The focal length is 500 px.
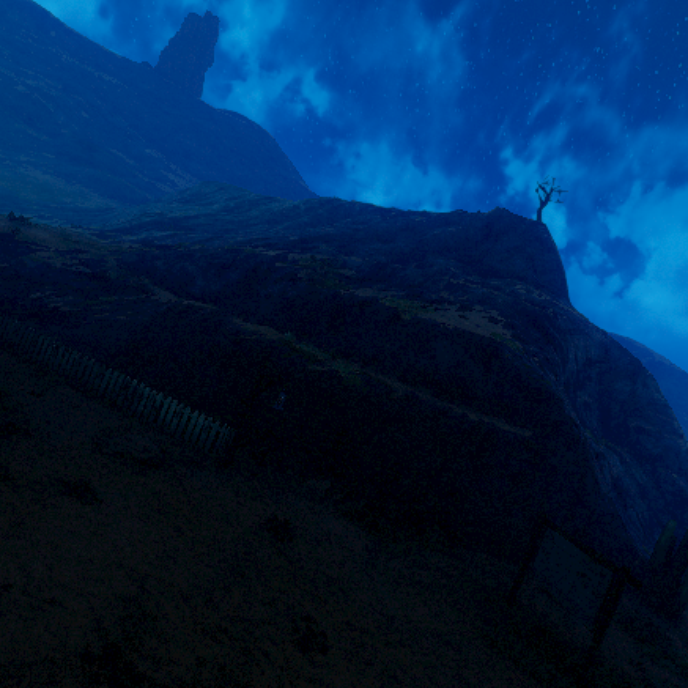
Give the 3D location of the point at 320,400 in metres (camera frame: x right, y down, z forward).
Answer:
(-0.74, 1.77, 15.74)

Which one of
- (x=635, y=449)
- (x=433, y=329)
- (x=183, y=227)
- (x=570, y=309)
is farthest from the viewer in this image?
(x=183, y=227)

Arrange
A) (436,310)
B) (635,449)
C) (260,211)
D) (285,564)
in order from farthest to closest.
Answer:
(260,211)
(635,449)
(436,310)
(285,564)

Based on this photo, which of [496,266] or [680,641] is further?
[496,266]

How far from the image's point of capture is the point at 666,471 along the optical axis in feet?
100

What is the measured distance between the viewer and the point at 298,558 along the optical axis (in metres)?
9.43

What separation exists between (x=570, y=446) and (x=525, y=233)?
1093 inches

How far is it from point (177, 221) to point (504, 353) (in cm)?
4048

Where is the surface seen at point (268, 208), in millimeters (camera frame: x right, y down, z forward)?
(-8943, -16040, 60290)

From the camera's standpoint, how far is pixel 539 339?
87.5ft

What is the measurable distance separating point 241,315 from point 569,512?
52.6ft

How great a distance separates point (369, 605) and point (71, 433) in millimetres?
7603

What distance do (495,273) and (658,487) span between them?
17350mm

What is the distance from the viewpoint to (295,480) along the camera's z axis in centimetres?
1353

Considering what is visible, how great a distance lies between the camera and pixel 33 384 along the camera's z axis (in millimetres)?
14010

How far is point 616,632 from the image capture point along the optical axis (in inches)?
486

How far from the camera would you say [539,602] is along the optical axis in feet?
40.1

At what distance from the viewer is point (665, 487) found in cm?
2951

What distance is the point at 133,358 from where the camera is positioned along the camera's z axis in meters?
18.2

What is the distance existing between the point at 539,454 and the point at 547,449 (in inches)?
17.1

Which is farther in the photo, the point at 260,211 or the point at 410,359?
the point at 260,211

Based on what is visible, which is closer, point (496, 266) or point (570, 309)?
point (570, 309)

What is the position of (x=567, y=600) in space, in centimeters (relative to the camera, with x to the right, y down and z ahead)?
(446, 511, 988)
